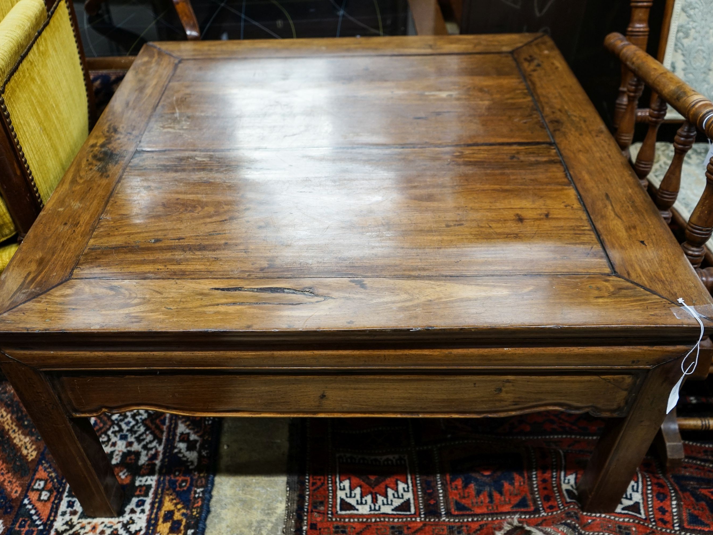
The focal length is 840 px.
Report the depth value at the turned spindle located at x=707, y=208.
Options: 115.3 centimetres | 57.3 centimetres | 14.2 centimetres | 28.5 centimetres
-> 115.3 centimetres
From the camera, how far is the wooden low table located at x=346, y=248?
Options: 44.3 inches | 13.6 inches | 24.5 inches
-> 44.3 inches
